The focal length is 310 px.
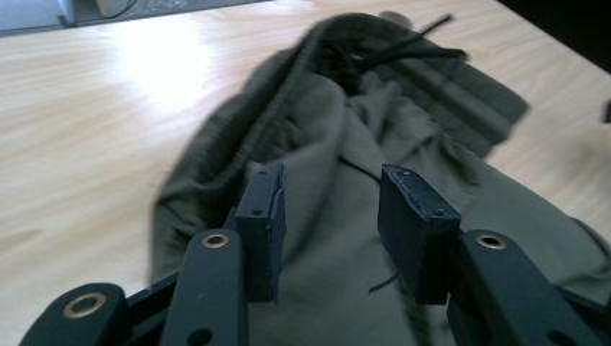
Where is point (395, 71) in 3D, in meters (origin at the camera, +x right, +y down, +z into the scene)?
(0.085, -0.096, 0.294)

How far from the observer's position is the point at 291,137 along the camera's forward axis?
23.9 cm

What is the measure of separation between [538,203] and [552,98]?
0.220 meters

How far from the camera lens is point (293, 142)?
0.780 ft

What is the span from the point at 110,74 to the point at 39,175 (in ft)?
0.344

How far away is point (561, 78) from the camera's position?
1.397ft

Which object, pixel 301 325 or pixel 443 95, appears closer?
pixel 301 325

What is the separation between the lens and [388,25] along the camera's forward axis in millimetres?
287

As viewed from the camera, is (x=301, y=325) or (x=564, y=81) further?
(x=564, y=81)

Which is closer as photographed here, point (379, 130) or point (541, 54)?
point (379, 130)

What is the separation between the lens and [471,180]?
253 millimetres

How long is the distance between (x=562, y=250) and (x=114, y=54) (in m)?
0.398

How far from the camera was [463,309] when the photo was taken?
0.067m

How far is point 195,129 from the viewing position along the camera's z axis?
0.246 metres

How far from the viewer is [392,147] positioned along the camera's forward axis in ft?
0.864

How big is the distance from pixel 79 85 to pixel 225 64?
12.0 centimetres

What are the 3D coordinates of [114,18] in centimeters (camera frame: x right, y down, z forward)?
(-18.7, -15.2, 30.3)

